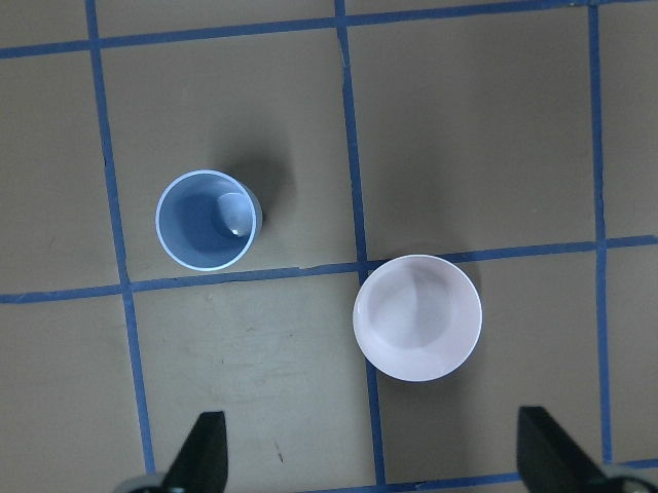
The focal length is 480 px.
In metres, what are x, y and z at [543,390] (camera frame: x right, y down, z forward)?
(0.219, 0.147, 0.493)

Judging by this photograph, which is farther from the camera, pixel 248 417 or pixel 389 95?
pixel 248 417

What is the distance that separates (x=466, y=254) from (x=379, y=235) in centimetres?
8.9

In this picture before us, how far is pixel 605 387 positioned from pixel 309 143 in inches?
15.47

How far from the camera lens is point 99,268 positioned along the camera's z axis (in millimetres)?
479

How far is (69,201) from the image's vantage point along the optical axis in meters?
0.472

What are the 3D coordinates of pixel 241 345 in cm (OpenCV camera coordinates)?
(-9.3, 9.9, 48.7)

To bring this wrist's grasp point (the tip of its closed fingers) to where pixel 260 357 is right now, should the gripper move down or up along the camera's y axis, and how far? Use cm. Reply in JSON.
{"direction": "down", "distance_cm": 5.5}

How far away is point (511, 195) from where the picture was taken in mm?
472

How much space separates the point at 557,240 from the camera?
47.7 centimetres

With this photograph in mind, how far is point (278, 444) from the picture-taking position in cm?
49.8

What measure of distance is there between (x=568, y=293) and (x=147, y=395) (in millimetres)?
442

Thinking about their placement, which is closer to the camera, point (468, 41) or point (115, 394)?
point (468, 41)

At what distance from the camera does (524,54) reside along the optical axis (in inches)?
18.07

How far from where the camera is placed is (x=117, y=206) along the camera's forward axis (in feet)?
1.551

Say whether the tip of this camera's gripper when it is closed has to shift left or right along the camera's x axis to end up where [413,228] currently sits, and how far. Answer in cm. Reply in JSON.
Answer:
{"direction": "right", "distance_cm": 6.9}

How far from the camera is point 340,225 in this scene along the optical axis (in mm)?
475

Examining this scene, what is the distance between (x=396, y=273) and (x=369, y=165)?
0.359 ft

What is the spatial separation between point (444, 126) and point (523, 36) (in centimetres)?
11.3

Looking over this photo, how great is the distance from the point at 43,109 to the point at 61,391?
28.5 cm

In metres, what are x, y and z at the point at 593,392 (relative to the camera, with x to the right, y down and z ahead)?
(0.271, 0.150, 0.493)

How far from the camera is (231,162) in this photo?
469 millimetres

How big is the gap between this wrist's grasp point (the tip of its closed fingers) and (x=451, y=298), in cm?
32.3

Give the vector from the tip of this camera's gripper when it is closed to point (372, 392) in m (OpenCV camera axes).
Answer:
(0.030, 0.092, 0.332)
